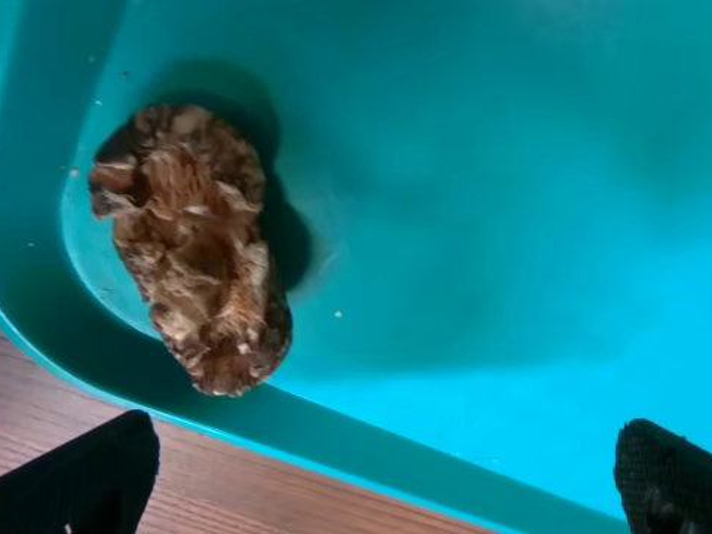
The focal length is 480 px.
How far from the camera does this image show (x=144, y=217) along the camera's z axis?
106 mm

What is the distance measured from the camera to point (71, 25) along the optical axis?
97mm

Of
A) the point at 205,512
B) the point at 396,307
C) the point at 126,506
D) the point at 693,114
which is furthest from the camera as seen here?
the point at 205,512

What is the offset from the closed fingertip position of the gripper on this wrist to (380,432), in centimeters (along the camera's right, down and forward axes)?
(0.3, 2.4, 7.5)

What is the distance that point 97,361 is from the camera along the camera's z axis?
0.447 ft

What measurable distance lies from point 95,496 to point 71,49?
8.4cm

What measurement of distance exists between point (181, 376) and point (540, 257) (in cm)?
11.1

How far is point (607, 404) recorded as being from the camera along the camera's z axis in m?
0.165

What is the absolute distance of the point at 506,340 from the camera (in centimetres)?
15.0

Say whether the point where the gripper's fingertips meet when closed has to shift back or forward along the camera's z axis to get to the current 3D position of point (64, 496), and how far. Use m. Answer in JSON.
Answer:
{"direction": "back", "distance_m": 0.023}

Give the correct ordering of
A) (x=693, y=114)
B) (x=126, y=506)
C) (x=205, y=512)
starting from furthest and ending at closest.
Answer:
(x=205, y=512)
(x=693, y=114)
(x=126, y=506)

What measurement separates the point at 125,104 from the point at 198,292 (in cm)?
4.5

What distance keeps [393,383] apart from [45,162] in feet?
0.371

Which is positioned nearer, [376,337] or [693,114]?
[693,114]

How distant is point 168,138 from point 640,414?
0.580ft

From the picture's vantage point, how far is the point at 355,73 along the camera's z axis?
0.108 meters

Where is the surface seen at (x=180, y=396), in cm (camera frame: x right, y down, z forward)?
(-5.1, 3.8, 14.5)

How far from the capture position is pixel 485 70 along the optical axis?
0.107 m

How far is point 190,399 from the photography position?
0.479 ft

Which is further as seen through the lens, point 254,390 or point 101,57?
point 254,390

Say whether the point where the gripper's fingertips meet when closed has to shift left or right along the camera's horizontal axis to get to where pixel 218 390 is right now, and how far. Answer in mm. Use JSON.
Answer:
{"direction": "left", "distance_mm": 40}

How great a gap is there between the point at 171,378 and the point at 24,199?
61 millimetres

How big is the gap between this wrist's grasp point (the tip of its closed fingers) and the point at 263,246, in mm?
50

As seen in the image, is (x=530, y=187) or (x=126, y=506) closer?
(x=126, y=506)

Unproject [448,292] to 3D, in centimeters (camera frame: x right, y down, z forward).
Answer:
(2.7, 0.8, 14.0)

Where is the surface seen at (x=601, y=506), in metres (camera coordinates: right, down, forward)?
(0.106, 0.104, 0.200)

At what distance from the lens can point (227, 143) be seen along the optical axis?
101mm
